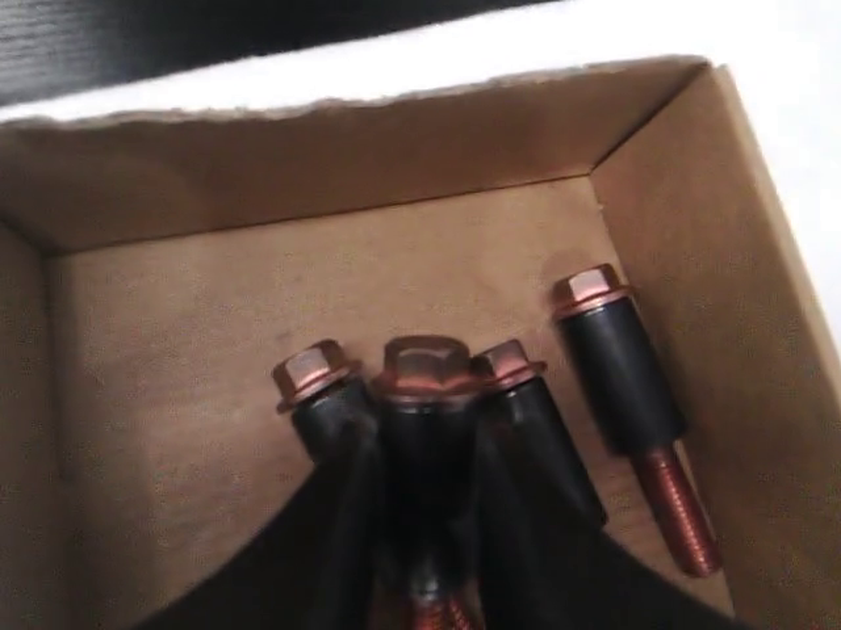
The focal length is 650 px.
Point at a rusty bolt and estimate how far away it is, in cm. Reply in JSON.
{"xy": [310, 370], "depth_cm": 14.5}
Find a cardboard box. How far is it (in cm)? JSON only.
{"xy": [150, 318], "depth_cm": 15.2}
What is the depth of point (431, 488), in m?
0.105
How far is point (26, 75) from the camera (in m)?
0.162
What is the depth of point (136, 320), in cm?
15.1
